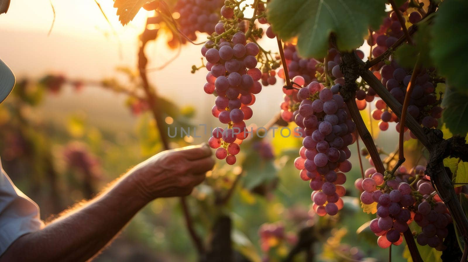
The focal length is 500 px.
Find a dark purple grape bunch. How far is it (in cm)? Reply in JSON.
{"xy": [230, 84], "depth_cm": 69.5}
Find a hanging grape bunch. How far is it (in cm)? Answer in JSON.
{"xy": [324, 145], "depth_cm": 70.3}
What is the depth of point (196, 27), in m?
1.02
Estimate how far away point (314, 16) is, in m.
0.62
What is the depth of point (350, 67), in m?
0.69
